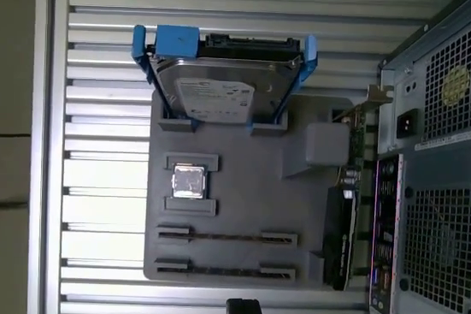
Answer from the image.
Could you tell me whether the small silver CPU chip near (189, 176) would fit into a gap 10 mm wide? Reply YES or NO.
NO.
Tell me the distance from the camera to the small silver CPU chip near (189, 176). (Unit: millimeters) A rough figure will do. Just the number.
351
